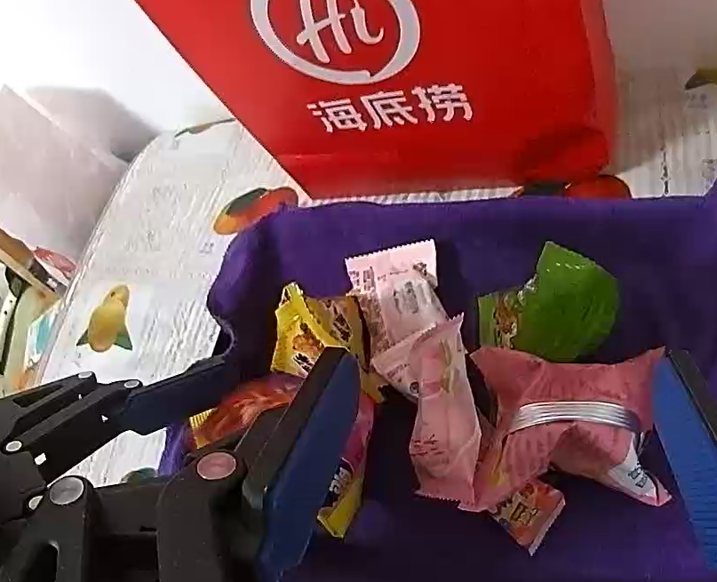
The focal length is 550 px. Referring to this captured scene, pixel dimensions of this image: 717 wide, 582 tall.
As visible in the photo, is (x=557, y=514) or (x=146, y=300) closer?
(x=557, y=514)

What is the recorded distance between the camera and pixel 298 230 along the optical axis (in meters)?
0.352

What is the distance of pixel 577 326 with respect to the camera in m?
0.228

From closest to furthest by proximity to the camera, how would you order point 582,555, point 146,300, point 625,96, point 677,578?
1. point 677,578
2. point 582,555
3. point 625,96
4. point 146,300

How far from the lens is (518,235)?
0.283m

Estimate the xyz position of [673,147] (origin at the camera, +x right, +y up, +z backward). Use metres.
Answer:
(0.197, 0.089, -0.292)

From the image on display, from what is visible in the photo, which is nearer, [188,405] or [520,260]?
[188,405]

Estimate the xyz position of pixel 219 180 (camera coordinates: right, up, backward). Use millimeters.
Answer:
(-129, 95, -479)

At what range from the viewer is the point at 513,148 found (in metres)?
0.288

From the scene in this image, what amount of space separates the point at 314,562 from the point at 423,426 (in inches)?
3.70

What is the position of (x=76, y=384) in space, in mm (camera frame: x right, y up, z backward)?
(-125, -43, -213)

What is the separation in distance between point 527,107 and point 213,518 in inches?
9.62

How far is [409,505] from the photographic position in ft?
0.850

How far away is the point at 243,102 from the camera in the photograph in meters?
0.316

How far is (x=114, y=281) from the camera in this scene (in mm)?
478

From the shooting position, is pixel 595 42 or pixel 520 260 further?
pixel 520 260

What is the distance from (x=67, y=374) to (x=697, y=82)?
571 millimetres

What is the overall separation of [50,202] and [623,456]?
1.969 feet

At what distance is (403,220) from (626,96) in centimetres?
18.3

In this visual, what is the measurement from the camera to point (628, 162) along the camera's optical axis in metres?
0.304

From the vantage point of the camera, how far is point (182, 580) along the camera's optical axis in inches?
2.46

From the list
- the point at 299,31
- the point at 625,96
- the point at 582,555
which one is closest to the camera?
the point at 582,555
